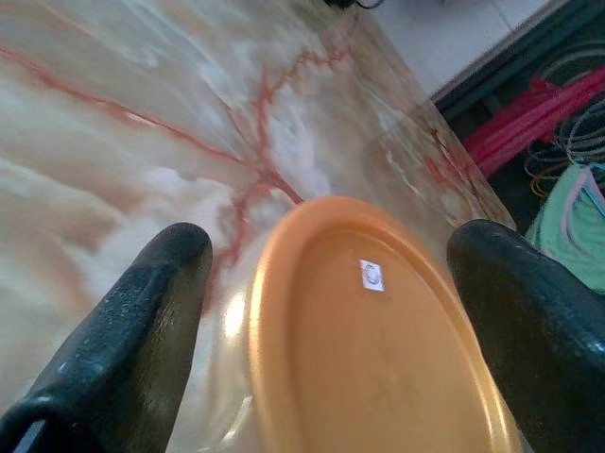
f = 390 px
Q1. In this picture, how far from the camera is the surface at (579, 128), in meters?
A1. About 0.705 m

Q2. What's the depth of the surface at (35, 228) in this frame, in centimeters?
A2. About 12.1 cm

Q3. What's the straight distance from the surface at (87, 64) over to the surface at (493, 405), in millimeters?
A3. About 234 mm

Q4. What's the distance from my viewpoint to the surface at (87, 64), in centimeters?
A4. About 17.1 cm

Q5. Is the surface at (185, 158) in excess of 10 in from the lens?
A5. No

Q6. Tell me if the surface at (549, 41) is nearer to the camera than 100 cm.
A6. Yes

